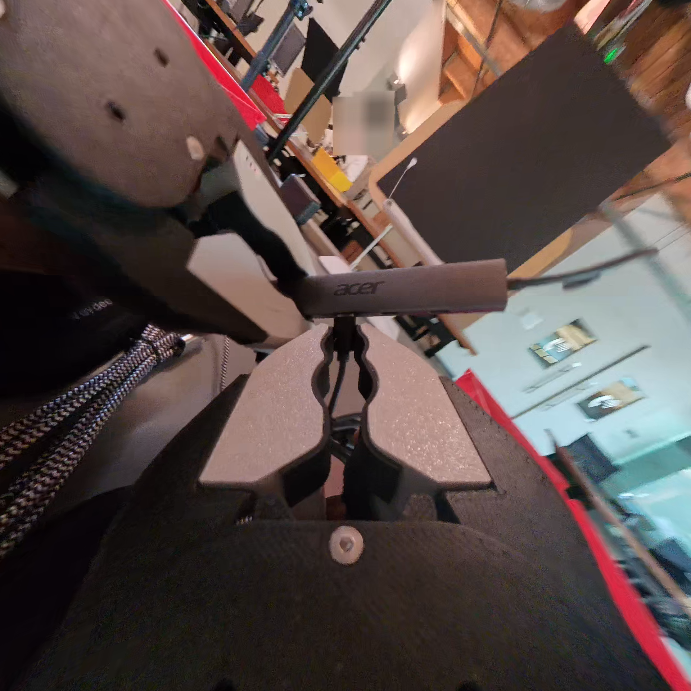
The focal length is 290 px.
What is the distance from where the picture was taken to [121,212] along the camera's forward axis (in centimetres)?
6.9

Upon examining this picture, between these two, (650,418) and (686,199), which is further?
(650,418)

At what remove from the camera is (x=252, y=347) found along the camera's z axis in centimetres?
11.9

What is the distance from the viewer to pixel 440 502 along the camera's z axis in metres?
0.062

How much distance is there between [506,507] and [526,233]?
23.45 inches

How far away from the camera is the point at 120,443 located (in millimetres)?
128

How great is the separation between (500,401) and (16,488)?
546.9 cm

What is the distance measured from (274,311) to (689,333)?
5.954 metres

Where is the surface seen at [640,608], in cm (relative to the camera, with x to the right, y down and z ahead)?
(25.6, 22.9, 25.2)

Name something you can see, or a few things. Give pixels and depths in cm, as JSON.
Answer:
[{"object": "black usb-c plug", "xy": [344, 336], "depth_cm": 13.3}, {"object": "hub", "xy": [403, 289], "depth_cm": 12.6}]

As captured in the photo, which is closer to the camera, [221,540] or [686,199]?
[221,540]

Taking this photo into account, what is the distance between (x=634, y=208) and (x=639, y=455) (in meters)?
3.578

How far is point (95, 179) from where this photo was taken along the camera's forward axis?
0.200 ft

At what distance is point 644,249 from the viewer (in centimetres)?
363.2

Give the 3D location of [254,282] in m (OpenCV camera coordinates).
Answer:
(-0.035, -0.025, 0.113)

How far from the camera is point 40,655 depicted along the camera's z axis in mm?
73

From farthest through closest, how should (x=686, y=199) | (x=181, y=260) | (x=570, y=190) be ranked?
(x=686, y=199) → (x=570, y=190) → (x=181, y=260)

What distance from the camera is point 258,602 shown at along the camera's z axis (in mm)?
43
